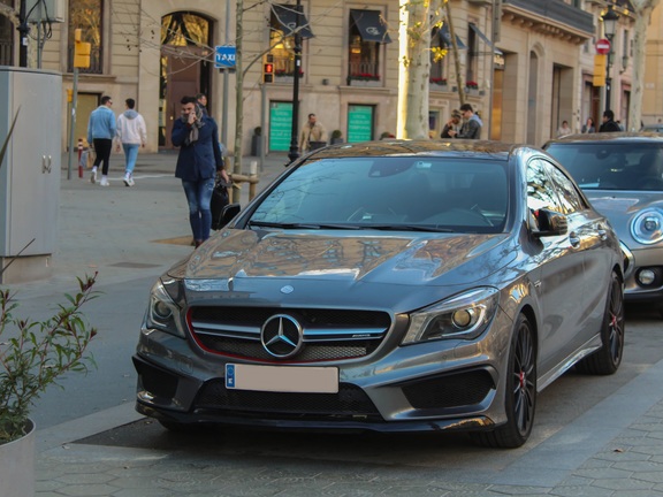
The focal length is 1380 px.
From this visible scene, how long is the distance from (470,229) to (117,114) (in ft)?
122

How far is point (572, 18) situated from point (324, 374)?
59.7 m

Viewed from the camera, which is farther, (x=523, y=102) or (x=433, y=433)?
(x=523, y=102)

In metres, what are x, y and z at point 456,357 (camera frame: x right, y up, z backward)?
(0.55, -0.48, -6.12)

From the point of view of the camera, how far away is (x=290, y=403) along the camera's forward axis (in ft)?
20.2

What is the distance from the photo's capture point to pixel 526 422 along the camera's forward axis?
676 centimetres

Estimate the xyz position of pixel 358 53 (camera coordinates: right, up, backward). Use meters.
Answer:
(0.97, 6.96, -49.20)

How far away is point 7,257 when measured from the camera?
12.6m

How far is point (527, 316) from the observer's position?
22.6 feet

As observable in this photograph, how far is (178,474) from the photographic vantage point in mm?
6166

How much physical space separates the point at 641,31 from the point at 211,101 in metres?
14.5

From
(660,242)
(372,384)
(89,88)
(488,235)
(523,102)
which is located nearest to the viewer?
(372,384)

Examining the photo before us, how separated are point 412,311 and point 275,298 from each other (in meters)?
0.62

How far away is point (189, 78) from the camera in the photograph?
47086 mm

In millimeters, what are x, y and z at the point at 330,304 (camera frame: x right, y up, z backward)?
(-3, -247, -6106)

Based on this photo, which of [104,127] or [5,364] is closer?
[5,364]

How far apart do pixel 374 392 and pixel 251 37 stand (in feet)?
135

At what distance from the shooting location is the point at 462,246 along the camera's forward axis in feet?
22.6

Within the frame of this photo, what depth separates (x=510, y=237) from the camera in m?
7.18

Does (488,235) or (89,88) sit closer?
(488,235)

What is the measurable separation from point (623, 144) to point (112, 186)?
52.5ft

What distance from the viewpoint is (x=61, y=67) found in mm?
42557

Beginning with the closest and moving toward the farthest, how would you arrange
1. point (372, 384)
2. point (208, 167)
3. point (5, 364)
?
point (5, 364) → point (372, 384) → point (208, 167)
